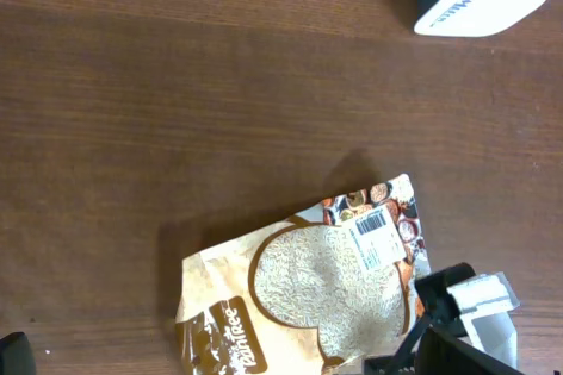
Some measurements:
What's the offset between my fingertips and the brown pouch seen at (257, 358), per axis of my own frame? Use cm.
Seen from the gripper's frame, the fingertips reach the brown pouch seen at (257, 358) by moving 2 centimetres to the right, 17 centimetres down and 16 centimetres forward.
